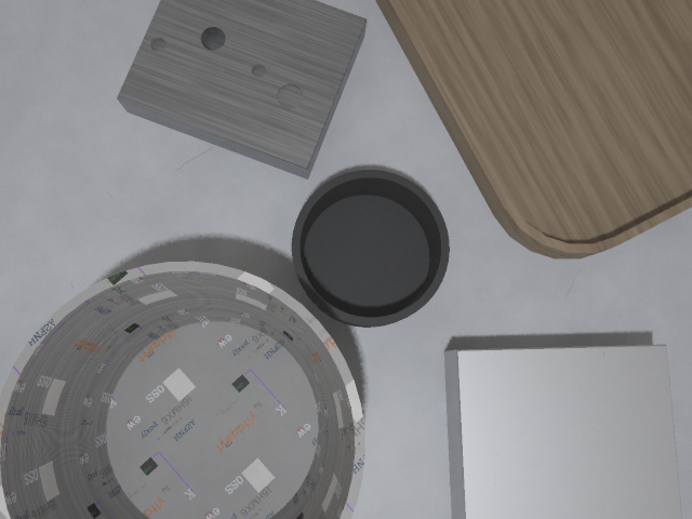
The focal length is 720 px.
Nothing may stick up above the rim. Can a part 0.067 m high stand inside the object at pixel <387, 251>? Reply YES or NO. NO.
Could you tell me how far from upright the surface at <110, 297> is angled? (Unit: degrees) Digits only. 7
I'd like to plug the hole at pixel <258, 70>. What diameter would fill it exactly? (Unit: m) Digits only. 0.008
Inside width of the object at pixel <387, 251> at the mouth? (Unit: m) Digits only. 0.078
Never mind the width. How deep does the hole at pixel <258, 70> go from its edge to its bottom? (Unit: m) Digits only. 0.005
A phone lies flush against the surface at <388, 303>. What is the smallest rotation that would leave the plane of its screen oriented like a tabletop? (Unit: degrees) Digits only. 0
